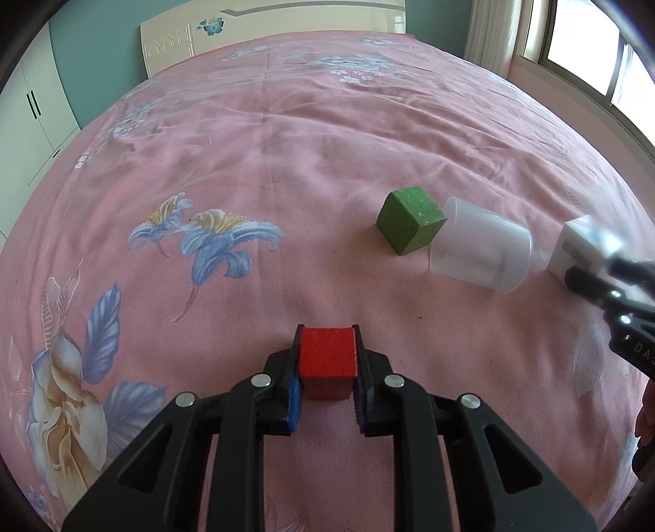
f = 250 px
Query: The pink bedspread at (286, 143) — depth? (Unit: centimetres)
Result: About 21.8 centimetres.
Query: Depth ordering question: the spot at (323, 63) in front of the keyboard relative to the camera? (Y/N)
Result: I can't spot any keyboard.
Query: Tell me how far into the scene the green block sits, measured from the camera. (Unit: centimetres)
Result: About 13.9 centimetres.
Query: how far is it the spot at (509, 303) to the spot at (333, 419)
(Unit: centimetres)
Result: About 13.1 centimetres.
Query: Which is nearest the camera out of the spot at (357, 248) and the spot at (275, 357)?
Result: The spot at (275, 357).
